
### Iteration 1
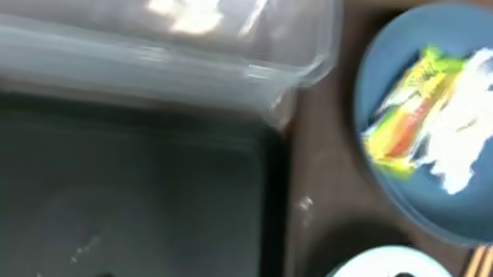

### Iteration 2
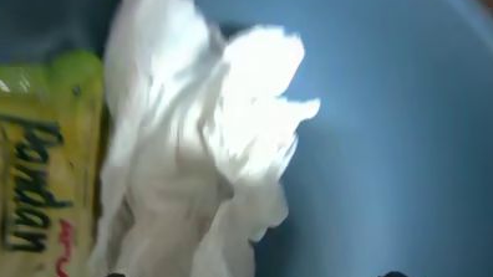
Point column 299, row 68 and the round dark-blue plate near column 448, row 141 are 1.9 inches apart.
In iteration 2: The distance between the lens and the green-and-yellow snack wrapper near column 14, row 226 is 3.9 inches.
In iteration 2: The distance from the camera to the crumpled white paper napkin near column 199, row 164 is 4.5 inches.
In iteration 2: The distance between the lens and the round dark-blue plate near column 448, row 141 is 4.2 inches.
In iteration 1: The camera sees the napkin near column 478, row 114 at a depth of 13.4 inches.
